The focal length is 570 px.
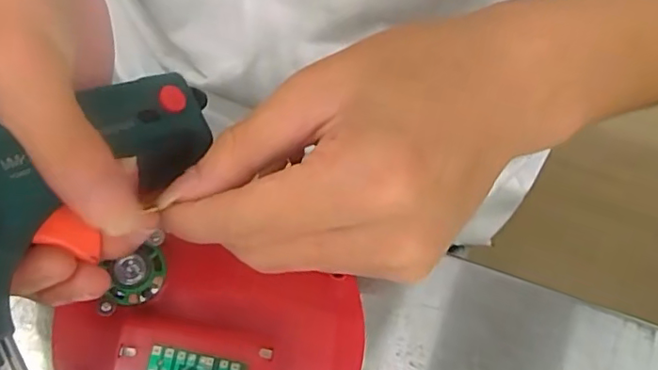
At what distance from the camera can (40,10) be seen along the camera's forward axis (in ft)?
0.573

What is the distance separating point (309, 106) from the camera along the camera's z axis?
186 millimetres

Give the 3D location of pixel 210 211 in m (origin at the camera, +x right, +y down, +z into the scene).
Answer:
(-0.037, 0.008, 0.176)

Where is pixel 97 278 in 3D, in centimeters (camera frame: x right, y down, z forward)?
(-7.6, 3.1, 17.8)

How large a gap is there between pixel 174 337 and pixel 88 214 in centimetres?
6.6

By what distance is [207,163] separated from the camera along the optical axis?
0.618 ft

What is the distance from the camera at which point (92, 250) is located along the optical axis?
0.186m

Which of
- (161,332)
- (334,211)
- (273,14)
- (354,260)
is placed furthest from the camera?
(273,14)

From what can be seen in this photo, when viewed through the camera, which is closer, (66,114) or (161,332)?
(66,114)

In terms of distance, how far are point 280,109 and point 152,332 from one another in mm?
98

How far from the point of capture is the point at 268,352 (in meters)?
0.211

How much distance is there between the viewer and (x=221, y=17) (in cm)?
31.1

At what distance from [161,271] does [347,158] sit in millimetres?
110

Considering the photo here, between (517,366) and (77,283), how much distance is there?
529 mm

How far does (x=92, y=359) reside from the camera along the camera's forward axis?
0.212 meters

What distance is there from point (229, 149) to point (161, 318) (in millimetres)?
76

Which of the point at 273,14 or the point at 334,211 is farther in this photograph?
the point at 273,14

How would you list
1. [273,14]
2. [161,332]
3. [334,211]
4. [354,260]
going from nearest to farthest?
[334,211] → [354,260] → [161,332] → [273,14]

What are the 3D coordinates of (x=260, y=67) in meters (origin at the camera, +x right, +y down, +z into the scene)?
(-0.038, -0.063, 0.306)

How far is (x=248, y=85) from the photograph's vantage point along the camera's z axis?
0.307m

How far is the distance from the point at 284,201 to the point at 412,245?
0.127 feet

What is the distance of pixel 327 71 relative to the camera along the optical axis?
0.188m
